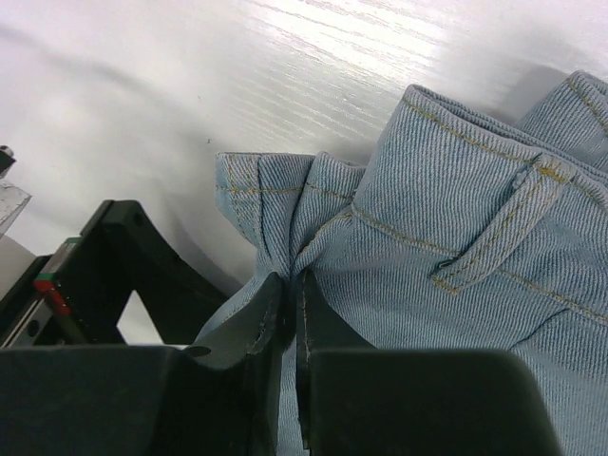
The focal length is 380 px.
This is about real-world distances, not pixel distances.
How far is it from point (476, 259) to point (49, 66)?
0.252 metres

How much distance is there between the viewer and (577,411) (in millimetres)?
156

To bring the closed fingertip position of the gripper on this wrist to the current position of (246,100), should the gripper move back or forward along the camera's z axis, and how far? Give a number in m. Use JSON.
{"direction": "forward", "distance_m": 0.034}

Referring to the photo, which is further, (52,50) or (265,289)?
(52,50)

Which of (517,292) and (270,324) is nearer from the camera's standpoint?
(270,324)

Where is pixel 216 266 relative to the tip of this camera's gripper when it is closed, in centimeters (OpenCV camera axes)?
(-5.0, 0.3, 8.2)

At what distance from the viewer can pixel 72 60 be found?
0.211 m

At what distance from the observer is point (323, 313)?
0.320ft

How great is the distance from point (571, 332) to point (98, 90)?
0.258 metres

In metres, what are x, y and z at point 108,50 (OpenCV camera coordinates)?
(-0.106, -0.097, 0.200)

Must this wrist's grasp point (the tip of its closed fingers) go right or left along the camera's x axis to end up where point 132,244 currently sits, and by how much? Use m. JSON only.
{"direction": "left", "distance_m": 0.079}

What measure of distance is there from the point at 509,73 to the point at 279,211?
101 millimetres

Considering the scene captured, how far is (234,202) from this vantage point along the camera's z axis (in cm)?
13.0

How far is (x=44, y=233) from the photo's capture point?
282mm

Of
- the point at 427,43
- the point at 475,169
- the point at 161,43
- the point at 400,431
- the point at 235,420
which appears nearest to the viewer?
the point at 400,431

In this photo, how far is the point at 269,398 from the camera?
7.2 cm

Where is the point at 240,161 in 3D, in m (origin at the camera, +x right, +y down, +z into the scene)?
(-0.022, -0.023, 0.125)

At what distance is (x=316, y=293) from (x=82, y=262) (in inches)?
4.35

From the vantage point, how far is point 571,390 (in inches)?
5.92

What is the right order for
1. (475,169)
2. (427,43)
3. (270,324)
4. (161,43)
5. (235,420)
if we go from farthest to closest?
(161,43) > (427,43) > (475,169) > (270,324) > (235,420)

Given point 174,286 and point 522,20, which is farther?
point 174,286

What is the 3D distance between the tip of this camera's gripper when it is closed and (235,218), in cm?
3.4

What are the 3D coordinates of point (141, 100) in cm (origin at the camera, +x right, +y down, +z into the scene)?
(-9.1, -7.2, 20.5)

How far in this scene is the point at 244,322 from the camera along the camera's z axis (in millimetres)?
92

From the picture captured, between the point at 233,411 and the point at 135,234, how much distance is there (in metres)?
0.148

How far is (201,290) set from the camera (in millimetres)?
207
